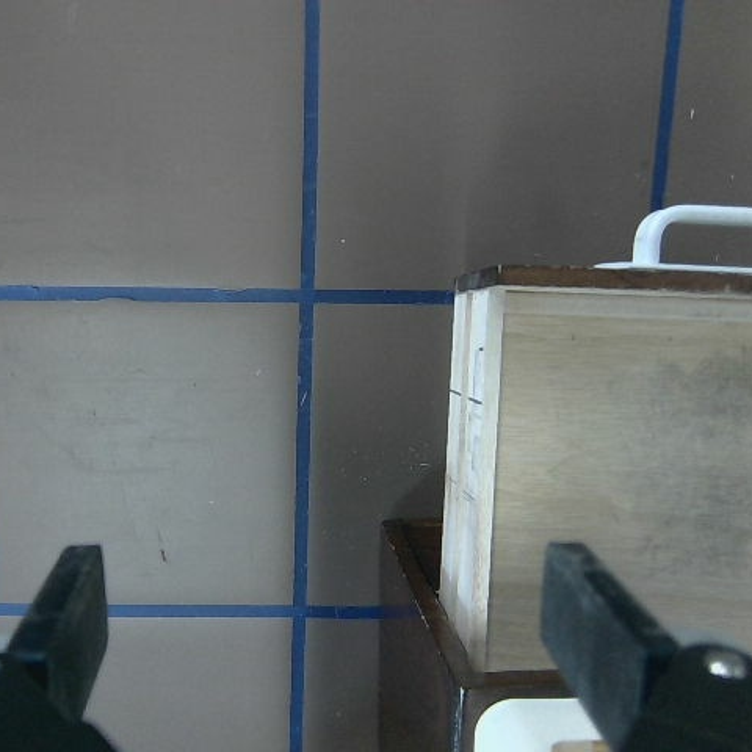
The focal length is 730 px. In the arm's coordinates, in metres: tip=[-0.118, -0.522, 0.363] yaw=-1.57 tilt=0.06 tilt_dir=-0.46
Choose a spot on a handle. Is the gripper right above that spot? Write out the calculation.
Handle: at (654, 226)
Going straight down, the gripper lands at: (286, 349)
Gap right in the image ≈ 0.179 m
Gap up in the image ≈ 0.076 m
Image right, in the arm's axes = (cos(yaw), sin(yaw)) = (cos(-1.57), sin(-1.57)) = (0.001, -1.000)
Image up, in the arm's axes = (-sin(yaw), cos(yaw)) = (1.000, 0.001)
Move = gap right × image right + gap up × image up = 0.179 × (0.001, -1.000) + 0.076 × (1.000, 0.001) = (0.076, -0.179) m
Goal = tip + move = (-0.118, -0.522) + (0.076, -0.179) = (-0.042, -0.701) m
Distance to move = √(0.076² + (-0.179)²) = 0.194 m
Lined up (within 0.02 m)? 0.194 ≥ 0.02, so no
